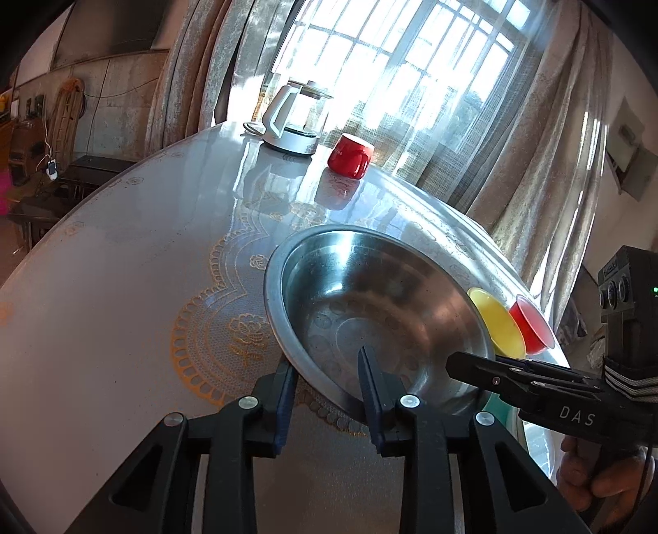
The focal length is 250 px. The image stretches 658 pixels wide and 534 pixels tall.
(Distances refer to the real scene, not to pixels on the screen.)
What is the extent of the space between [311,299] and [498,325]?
27.5cm

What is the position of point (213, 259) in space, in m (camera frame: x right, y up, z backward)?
(-0.103, 0.025, -0.212)

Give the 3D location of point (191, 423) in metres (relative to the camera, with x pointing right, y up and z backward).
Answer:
(-0.047, -0.047, -0.068)

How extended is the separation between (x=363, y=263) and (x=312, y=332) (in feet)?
0.243

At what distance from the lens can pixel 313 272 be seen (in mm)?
189

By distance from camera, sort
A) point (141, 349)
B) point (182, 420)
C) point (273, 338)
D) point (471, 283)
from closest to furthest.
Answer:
point (182, 420), point (141, 349), point (273, 338), point (471, 283)

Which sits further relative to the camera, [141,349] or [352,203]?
[352,203]

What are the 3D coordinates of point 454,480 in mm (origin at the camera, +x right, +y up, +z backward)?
(98, -150, -134)

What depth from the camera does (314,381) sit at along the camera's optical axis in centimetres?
9.9

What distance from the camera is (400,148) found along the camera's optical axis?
88.3 centimetres

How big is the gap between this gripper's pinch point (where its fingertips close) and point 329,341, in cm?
5.3

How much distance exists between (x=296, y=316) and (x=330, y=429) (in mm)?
81

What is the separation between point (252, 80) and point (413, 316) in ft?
3.145

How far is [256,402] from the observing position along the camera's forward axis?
7.7 centimetres

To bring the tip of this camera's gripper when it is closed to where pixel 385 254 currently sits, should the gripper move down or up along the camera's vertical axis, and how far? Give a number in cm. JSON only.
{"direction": "up", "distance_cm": 6.4}

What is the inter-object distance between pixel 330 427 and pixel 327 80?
1.083m

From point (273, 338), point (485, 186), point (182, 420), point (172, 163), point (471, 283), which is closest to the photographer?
point (182, 420)

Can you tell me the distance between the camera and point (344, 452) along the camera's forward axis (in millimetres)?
140

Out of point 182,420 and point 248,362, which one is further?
point 248,362

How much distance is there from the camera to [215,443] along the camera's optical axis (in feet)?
0.186

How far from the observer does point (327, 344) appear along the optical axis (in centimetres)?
18.1

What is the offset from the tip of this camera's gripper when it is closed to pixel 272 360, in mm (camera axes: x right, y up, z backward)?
(-38, -17, -39)

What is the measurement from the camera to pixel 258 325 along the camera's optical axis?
18.4cm

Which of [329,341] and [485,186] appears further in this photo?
[485,186]

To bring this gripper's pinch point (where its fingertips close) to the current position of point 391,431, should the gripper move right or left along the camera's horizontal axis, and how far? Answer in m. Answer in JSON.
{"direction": "right", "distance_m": 0.021}

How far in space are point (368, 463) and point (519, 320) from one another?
0.312m

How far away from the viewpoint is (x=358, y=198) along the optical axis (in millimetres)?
454
